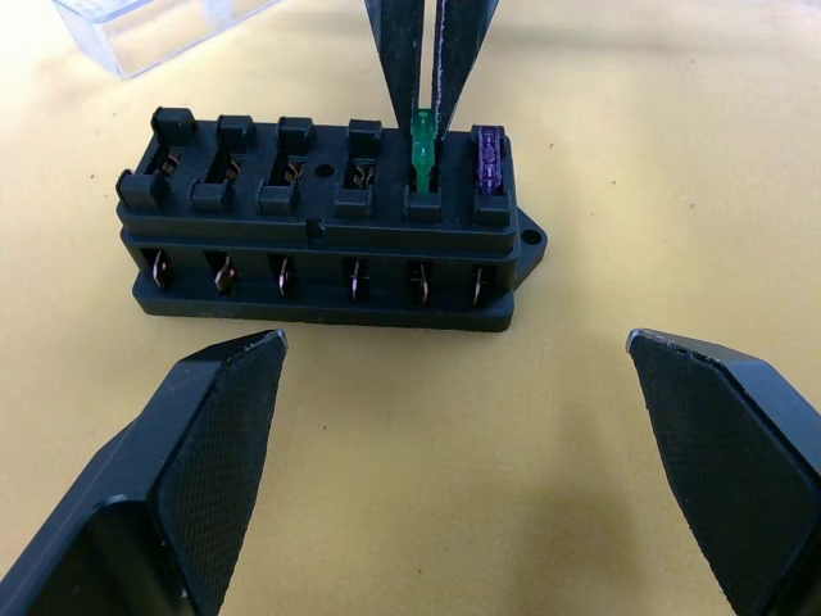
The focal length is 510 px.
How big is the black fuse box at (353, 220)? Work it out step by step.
Real size ≈ 10.2 cm
Edges: (117, 209), (541, 230)
Size in the image = √((541 - 117)² + (230 - 209)²) = 425 px
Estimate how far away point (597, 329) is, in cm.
12.4
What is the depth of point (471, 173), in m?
0.117
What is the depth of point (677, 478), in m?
0.083
